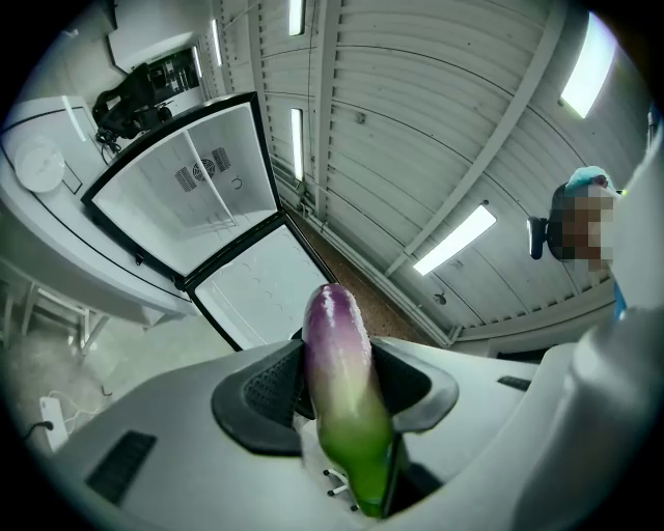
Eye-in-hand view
The eggplant at [337, 372] has a depth from the camera of 7 cm.
The distance between the lens and pixel [372, 298] is 299 cm.
From the lens, pixel [209, 301] is about 41 cm away.
Pixel [440, 250] is at a depth of 152 cm.
Measured point to point, pixel [372, 298] and the eggplant at [337, 372] are 308 cm apart.
Seen from the camera, pixel [364, 222] lies at a depth of 274 cm.
The direct distance between pixel [277, 141] and pixel [410, 360] works out to 420 cm.
